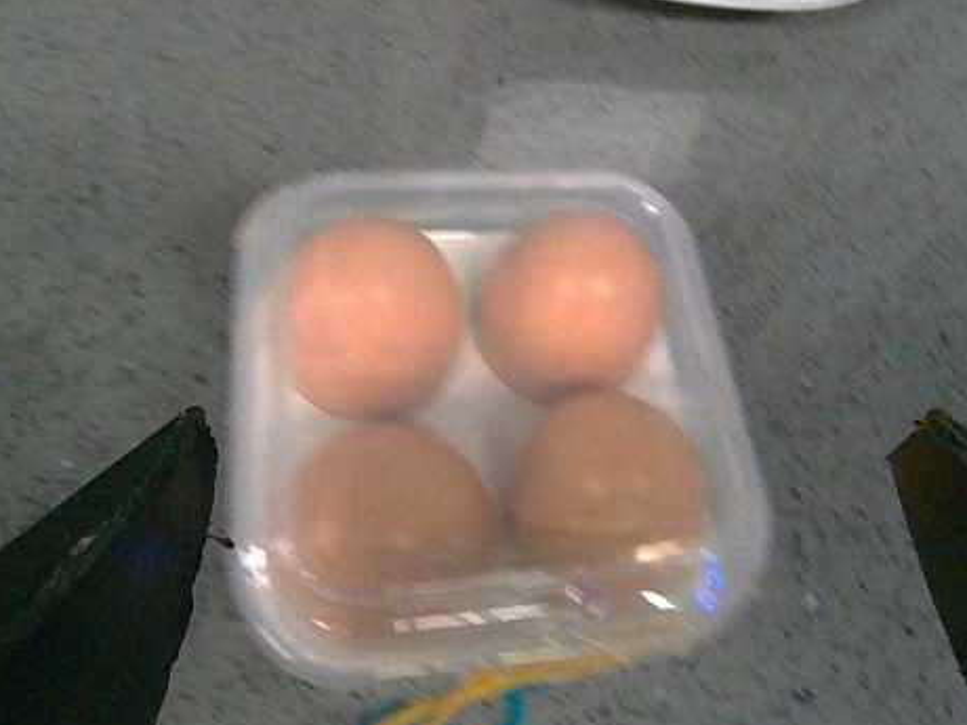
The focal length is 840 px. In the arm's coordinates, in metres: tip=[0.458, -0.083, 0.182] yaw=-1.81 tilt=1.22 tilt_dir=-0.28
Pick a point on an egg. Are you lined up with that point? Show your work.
Egg: at (572, 295)
Spot straight below the gripper: (477, 608)
Offset right in the picture ~ 0.016 m
Offset up in the picture ~ 0.056 m
Picture right, in the arm's axes = (cos(yaw), sin(yaw)) = (cos(-1.81), sin(-1.81)) = (-0.237, -0.972)
Picture up, in the arm's axes = (-sin(yaw), cos(yaw)) = (0.972, -0.237)
Move = offset right * picture right + offset up * picture up = 0.016 * (-0.237, -0.972) + 0.056 * (0.972, -0.237) = (0.051, -0.029) m
Goal = tip + move = (0.458, -0.083) + (0.051, -0.029) = (0.509, -0.112) m
Length of the move = sqrt(0.051**2 + (-0.029)**2) = 0.059 m
Lined up (within 0.02 m)? 0.059 >= 0.02, so no
